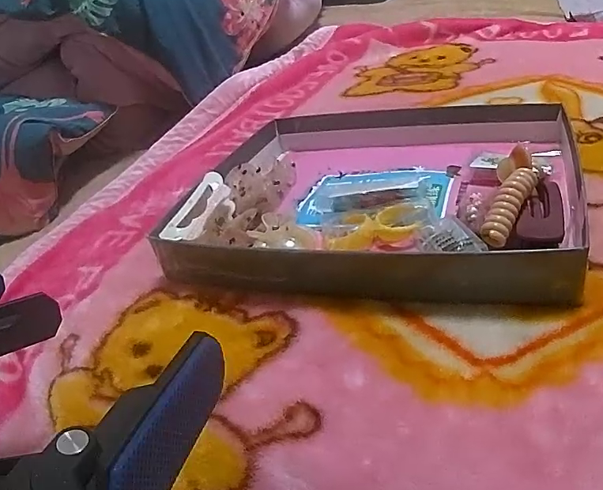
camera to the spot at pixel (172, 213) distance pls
38.6 cm

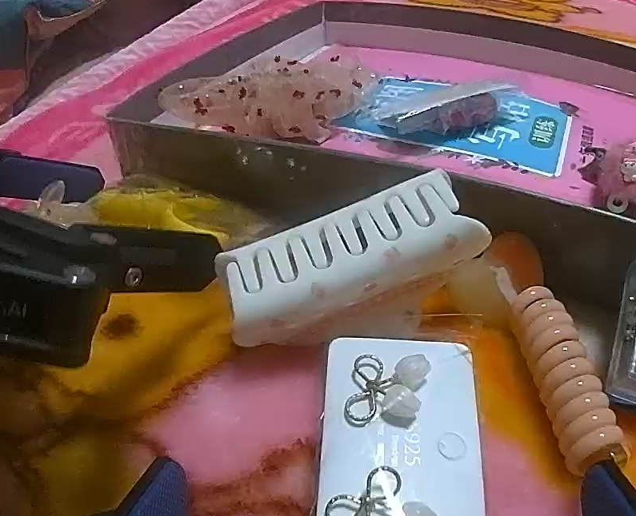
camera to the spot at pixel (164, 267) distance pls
13.1 cm

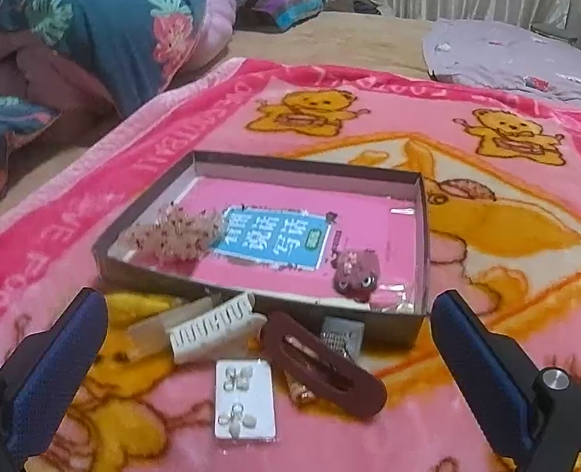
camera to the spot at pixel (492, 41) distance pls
121.8 cm

